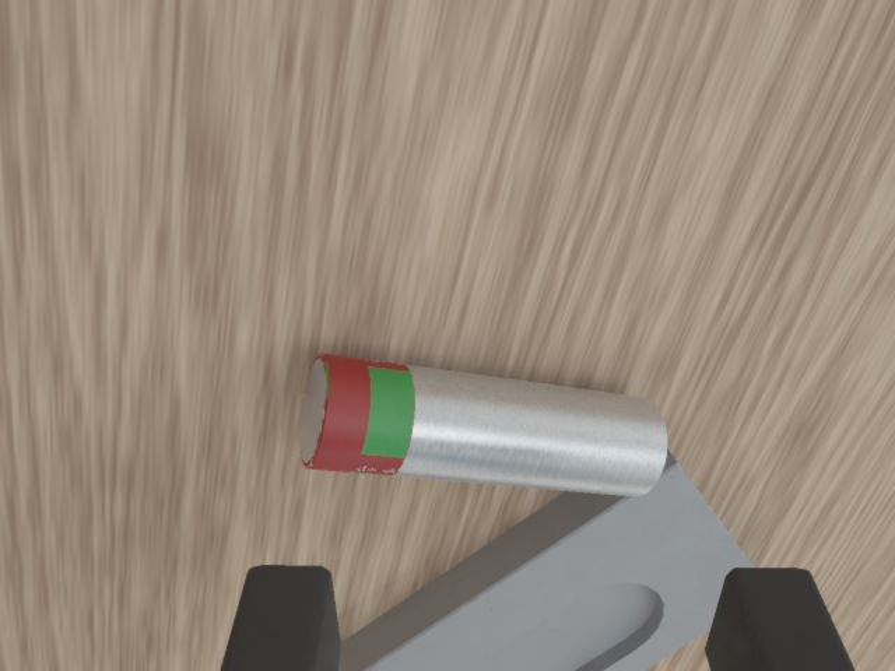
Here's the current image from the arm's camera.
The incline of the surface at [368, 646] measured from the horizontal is 90 degrees.
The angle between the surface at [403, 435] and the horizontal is 21 degrees.
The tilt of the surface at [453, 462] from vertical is 87 degrees.
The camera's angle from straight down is 35 degrees.
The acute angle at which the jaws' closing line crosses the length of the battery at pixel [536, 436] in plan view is 18 degrees.
